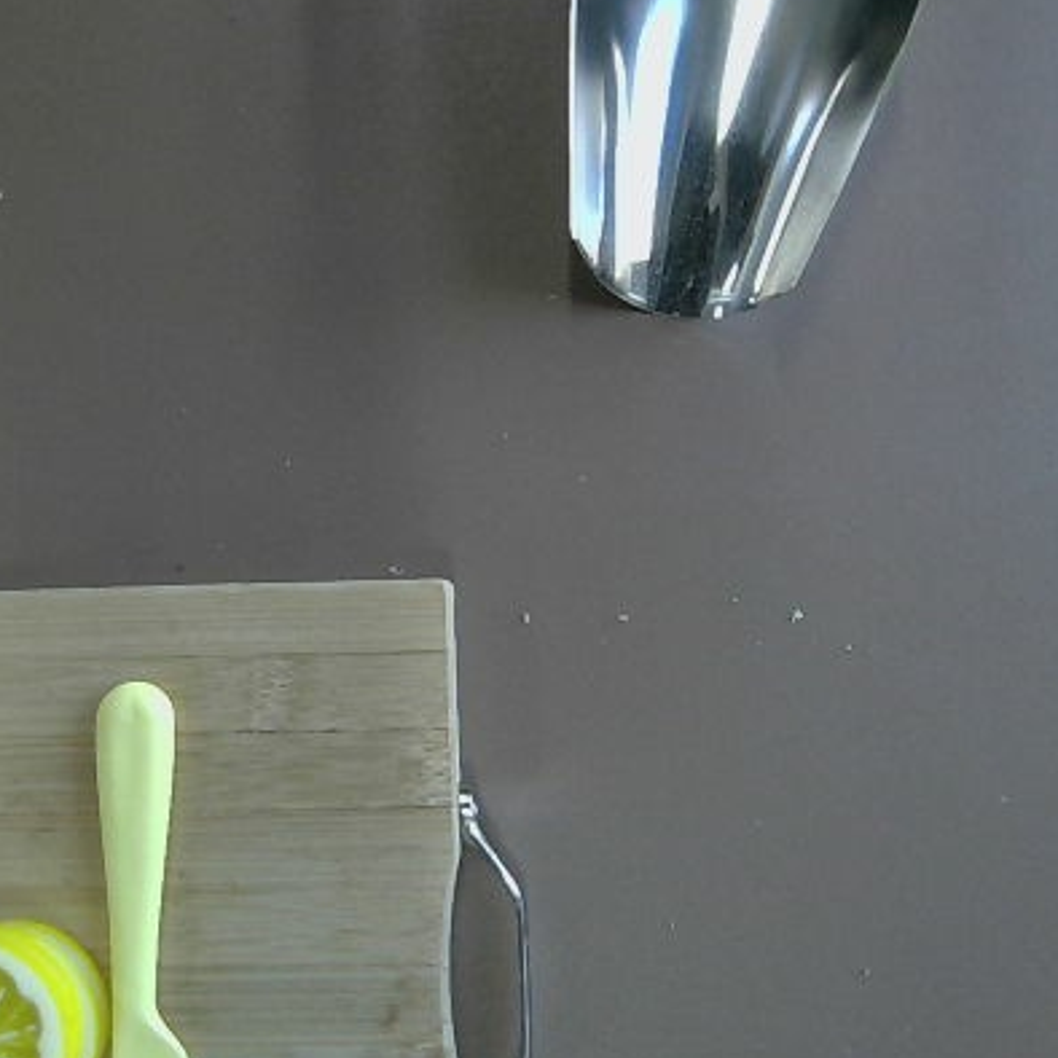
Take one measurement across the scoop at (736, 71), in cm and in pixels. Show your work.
Actual span ≈ 9.0 cm
Edges: (571, 68), (890, 75)
Span in pixels = sqrt((890 - 571)^2 + (75 - 68)^2) = 319 px
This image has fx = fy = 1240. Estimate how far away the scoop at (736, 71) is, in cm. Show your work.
Depth = focal length * actual span / span in pixels = 1240 * 9.0 / 319 = 35.0 cm
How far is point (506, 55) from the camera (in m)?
0.382
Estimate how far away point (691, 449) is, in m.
0.374
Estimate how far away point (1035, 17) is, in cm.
37.5
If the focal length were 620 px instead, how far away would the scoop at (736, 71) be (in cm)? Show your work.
Depth = focal length * actual span / span in pixels = 620 * 9.0 / 319 = 17.5 cm
